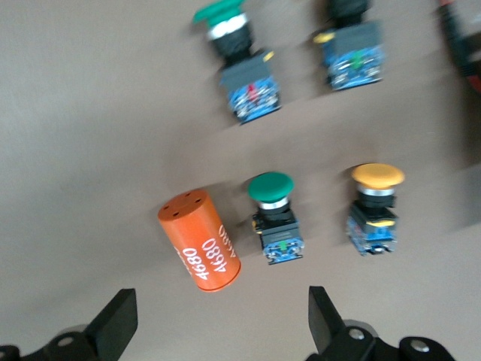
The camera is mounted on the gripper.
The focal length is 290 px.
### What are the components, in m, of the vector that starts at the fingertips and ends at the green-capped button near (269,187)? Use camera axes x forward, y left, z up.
[0.074, -0.032, 0.059]

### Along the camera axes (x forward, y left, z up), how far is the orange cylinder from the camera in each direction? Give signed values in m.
[0.223, 0.041, -0.028]

